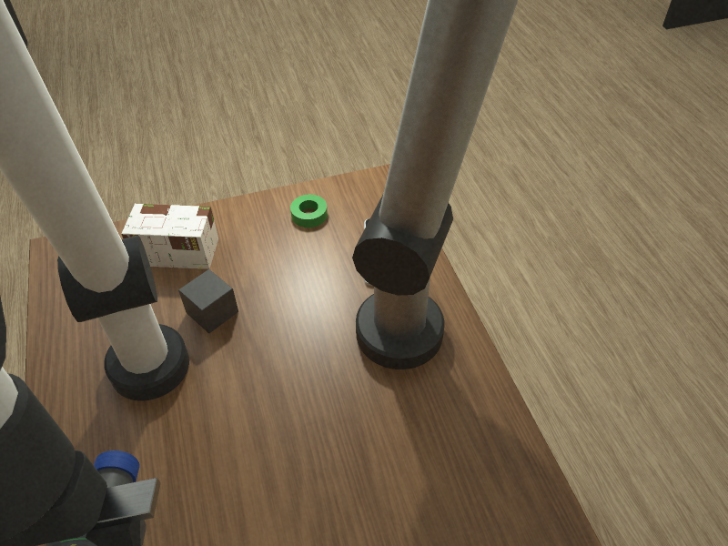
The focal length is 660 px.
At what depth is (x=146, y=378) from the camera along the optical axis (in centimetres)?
86.4

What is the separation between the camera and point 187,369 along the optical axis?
90.8cm

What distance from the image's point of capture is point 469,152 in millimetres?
2281

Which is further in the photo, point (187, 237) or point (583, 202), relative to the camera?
point (583, 202)

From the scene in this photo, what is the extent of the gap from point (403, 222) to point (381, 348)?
0.23 meters

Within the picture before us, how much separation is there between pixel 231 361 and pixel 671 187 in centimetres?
175.6

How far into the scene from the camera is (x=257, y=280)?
101.9 cm

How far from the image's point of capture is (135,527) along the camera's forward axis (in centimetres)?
37.1

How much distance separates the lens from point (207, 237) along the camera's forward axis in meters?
1.02

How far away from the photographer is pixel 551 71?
2609 mm

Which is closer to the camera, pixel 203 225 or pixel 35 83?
pixel 35 83

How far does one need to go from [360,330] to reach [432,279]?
16.7cm

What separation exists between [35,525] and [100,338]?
64.9cm

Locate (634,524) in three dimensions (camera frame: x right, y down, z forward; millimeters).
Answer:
(588, 546, 1434)

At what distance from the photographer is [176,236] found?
3.225ft

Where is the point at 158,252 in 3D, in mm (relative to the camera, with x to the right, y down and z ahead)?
(-315, -31, 1013)

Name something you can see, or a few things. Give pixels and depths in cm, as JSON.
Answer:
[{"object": "box", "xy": [174, 234], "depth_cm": 98.5}, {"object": "cube", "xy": [208, 300], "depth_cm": 92.3}]

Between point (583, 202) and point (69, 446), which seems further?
point (583, 202)
